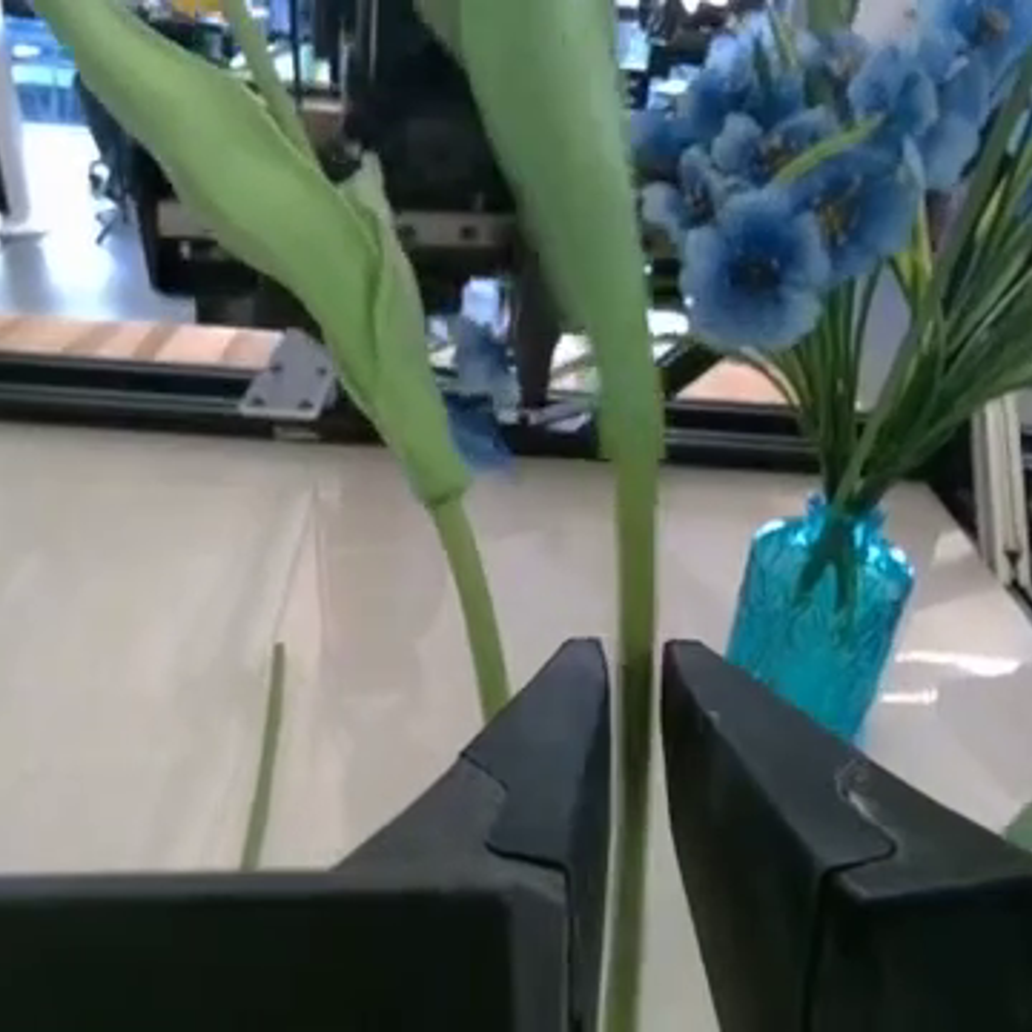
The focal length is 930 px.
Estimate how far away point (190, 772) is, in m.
0.351
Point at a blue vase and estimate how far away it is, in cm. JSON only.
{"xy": [827, 620], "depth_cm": 36.1}
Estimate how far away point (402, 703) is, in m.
0.393
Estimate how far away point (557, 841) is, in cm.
6.2
